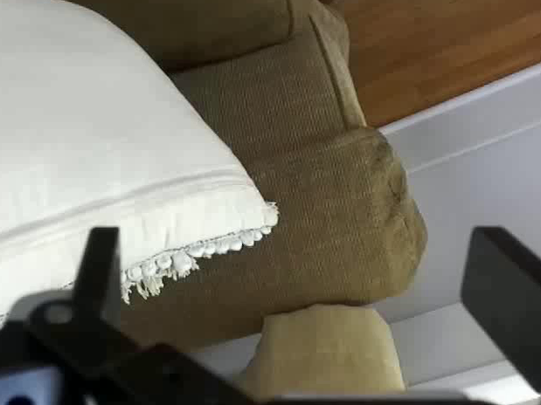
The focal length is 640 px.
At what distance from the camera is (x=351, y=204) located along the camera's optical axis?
2.425 feet

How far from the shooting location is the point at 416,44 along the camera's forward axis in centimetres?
140.1

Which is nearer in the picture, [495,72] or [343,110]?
[343,110]

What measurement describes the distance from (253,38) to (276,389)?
1.471ft

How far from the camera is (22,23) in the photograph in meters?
0.612

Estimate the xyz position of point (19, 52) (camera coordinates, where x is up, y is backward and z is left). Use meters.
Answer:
(0.143, -0.578, 0.238)

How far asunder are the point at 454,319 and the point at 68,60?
0.825m

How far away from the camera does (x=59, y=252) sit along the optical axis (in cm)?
52.2

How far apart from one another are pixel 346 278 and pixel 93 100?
35.7cm

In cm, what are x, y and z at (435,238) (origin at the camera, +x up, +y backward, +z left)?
(-6.7, -127.2, -30.3)

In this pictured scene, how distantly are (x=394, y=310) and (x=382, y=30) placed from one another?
0.578m

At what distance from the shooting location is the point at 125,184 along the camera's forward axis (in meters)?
0.571

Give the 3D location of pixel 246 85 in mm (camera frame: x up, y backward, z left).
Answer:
(149, -820, 32)

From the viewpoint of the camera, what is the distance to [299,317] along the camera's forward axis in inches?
30.49

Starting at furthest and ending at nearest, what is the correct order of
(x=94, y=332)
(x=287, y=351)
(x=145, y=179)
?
(x=287, y=351) → (x=145, y=179) → (x=94, y=332)

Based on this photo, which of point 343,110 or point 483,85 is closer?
point 343,110

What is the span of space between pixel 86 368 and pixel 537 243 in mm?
1207

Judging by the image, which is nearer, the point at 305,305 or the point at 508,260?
the point at 508,260

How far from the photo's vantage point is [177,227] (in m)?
0.616

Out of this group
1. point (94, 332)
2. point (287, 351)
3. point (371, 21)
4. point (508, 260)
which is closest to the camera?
point (94, 332)

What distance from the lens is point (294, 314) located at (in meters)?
0.782

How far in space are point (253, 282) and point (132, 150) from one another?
0.823ft

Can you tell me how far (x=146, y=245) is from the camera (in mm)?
594
